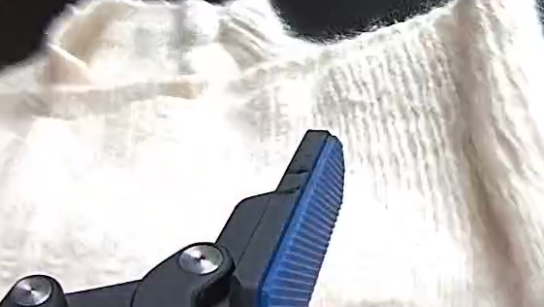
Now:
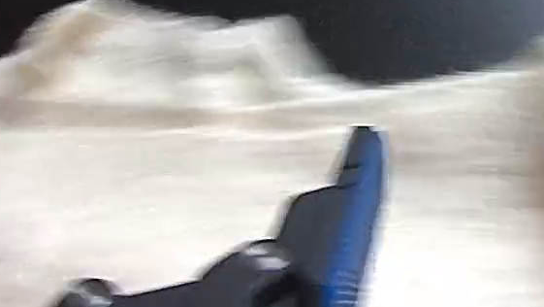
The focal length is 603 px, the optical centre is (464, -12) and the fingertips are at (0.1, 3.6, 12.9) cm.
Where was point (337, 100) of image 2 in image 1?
[309, 57]
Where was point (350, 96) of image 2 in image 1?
[321, 51]
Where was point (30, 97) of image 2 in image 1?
[54, 90]
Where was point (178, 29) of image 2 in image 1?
[172, 9]
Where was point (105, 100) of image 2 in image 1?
[113, 85]
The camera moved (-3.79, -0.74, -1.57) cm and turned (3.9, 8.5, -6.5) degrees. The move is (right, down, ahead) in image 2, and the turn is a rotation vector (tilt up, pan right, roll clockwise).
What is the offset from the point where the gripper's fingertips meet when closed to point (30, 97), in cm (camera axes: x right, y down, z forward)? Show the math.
Same point in image 1: (54, 90)
Lens distortion: significant, but it mostly cancels in the depth
Corrected for the turn = (54, 90) rotated by (-3.9, -8.5, 6.5) degrees = (-112, 89)
Disparity in x = -112 − 30 = -142 px
Pixels from centre = -112 − 464 = -576 px
Depth = (focal length × move right − pixels from centre × move ahead) / disparity = (603 × (-3.79) − (-576) × (-1.57)) / (-142) = (-2285.37 − 904.32) / (-142) = -3189.69 / (-142) = 22.5 cm
Right of the camera ≈ -20.4 cm
Down from the camera ≈ 5.1 cm
Offset = (right, down, depth) − fingertips = (-20.4, 5.1, 22.5) − (0.1, 3.6, 12.9) = (-20.5, 1.5, 9.6) cm
Between the fingers? no
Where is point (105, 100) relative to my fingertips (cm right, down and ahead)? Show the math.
Same point in image 1: (113, 85)
Lens distortion: significant, but it mostly cancels in the depth
Corrected for the turn = (113, 85) rotated by (-3.9, -8.5, 6.5) degrees = (-37, 90)
Disparity in x = -37 − 105 = -142 px
Pixels from centre = -37 − 464 = -501 px
Depth = (focal length × move right − pixels from centre × move ahead) / disparity = (603 × (-3.79) − (-501) × (-1.57)) / (-142) = (-2285.37 − 786.57) / (-142) = -3071.94 / (-142) = 21.6 cm
Right of the camera ≈ -15.0 cm
Down from the camera ≈ 4.7 cm
Offset = (right, down, depth) − fingertips = (-15.0, 4.7, 21.6) − (0.1, 3.6, 12.9) = (-15.1, 1.1, 8.7) cm
Between the fingers? no
